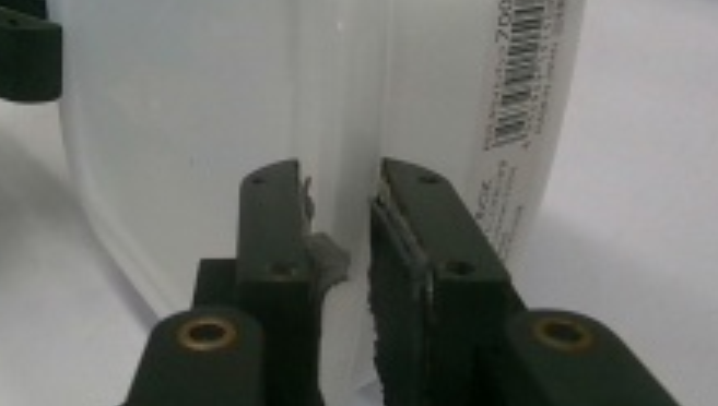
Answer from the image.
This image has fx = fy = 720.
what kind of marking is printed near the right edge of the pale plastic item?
It has a black barcode with some small text around it.
What is the true 3D distance from the container near [240, 18] to pixel [21, 198]?
199 millimetres
What's the depth to the container near [240, 18]?
117 millimetres
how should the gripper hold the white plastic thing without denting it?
Gently, with light, even pressure
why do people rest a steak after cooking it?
Resting lets the juices settle back into the meat so less runs out when you cut it.
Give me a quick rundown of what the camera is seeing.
Two dark gripper jaws reach in from the bottom, with a gap between them. Behind them is a big whitish, slightly see-through plastic item with print on its right side. The surroundings are pale and plain, and a dark part pokes in at the top left.
For this image, is pixel [693, 40] less than 100 millimetres away from the camera?
No
What's the distance from my viewpoint to pixel [142, 181]?
178 millimetres
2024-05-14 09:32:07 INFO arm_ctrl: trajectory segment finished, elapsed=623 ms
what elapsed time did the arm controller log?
623 ms
